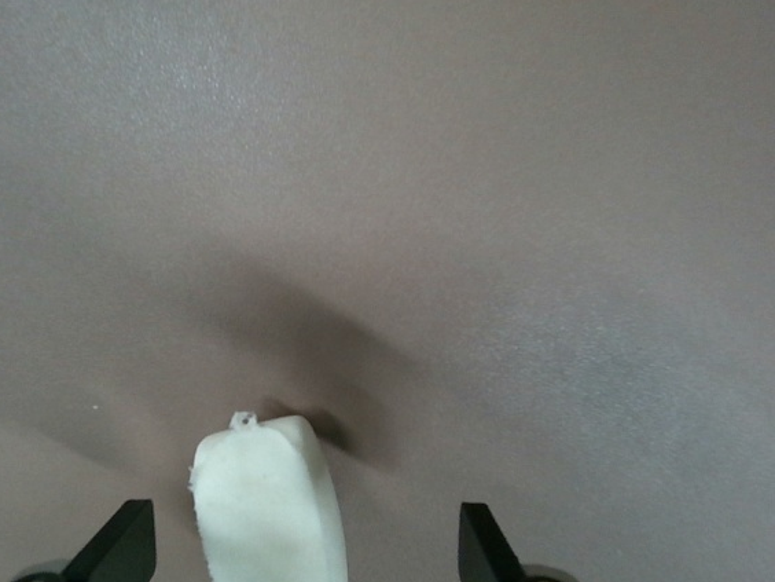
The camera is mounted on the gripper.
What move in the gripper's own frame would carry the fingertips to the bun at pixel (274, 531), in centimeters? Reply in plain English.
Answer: In the tool frame, the bun at pixel (274, 531) is offset from the fingertips by 0.7 cm to the left, 1.1 cm up and 2.0 cm back.
